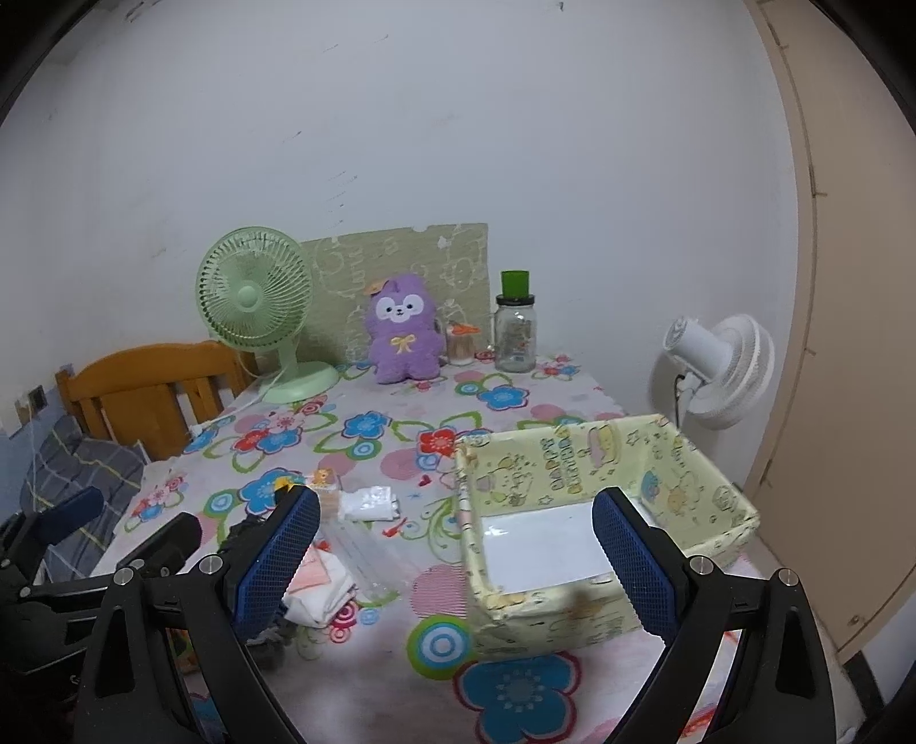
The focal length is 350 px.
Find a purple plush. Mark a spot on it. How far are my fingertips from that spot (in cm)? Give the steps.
Where the fingertips would meet: at (458, 489), depth ≈ 12.9 cm
Purple plush: at (405, 347), depth ≈ 63.5 cm
Forward = object depth - fingertip depth = 63.5 - 12.9 = 50.6 cm
Right of the fingertips ≈ -9.1 cm
Down from the fingertips ≈ -11.7 cm
Straight-line distance = √(forward² + right² + down²) = √(50.6² + (-9.1)² + (-11.7)²) = 52.7 cm
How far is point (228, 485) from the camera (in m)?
0.39
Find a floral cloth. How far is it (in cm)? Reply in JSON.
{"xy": [393, 672], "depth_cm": 18.7}
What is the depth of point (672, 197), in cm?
65.5
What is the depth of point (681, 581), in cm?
6.0
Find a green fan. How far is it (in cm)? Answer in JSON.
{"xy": [252, 290], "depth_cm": 47.4}
